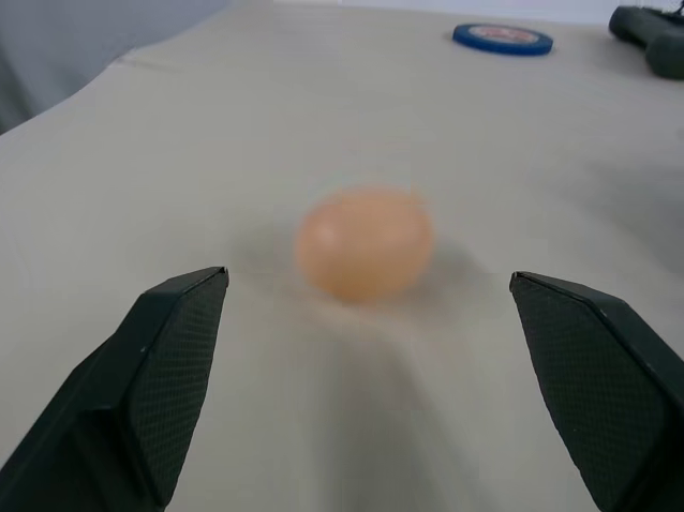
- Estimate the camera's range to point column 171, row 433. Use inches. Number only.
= 2.7
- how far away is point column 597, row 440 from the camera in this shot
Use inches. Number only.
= 2.7
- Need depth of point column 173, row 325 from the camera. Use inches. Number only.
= 2.7
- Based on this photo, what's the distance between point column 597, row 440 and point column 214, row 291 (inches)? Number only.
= 3.0
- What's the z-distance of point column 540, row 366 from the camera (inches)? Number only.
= 3.4
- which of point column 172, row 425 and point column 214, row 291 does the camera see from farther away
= point column 214, row 291
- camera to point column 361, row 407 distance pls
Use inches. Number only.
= 5.1
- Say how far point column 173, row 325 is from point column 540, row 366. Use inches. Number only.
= 2.8
